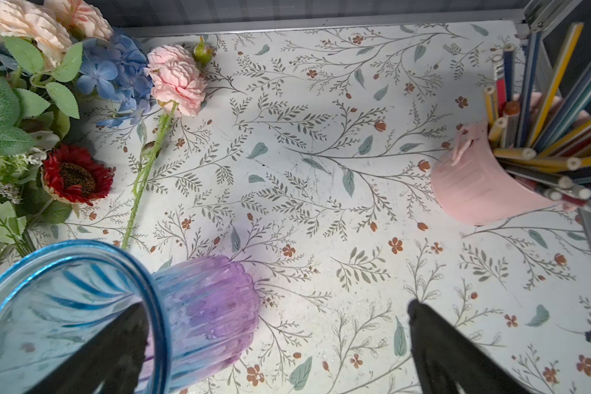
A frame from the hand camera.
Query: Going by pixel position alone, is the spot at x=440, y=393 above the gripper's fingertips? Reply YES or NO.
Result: NO
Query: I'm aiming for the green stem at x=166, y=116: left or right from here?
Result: Left
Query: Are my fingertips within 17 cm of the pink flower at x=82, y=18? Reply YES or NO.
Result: NO
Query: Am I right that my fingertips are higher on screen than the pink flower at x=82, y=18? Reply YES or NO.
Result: NO
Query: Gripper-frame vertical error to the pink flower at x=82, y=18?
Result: 94 mm up
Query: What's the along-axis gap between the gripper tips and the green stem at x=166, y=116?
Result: 304 mm
